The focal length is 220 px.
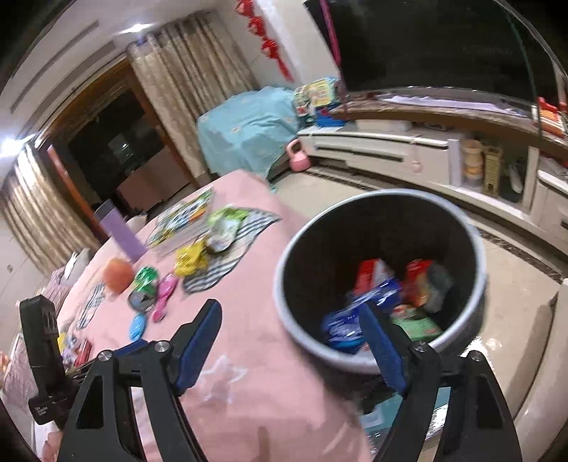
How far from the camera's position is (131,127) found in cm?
251.3

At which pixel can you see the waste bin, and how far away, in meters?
(462,341), 0.125 meters

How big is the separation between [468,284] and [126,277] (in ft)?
2.095

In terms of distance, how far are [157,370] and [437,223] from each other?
10.46 inches

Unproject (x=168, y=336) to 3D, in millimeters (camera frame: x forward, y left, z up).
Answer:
(255, 169, -129)

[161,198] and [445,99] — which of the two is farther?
[161,198]

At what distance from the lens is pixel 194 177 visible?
2.259m

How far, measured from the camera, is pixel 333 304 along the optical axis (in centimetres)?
28.4

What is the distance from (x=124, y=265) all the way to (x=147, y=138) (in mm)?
3540

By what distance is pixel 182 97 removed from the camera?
1.780 meters

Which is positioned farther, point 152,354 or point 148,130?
point 148,130

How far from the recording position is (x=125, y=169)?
9.170ft

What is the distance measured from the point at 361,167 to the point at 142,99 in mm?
2435

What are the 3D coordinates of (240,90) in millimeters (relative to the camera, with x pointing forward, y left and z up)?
(2059, 560, 1799)

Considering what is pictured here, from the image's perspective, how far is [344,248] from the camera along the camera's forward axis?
283mm

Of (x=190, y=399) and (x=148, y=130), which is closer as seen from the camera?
(x=190, y=399)

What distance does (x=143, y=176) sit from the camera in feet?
9.986

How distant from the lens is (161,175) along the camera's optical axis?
3201 mm
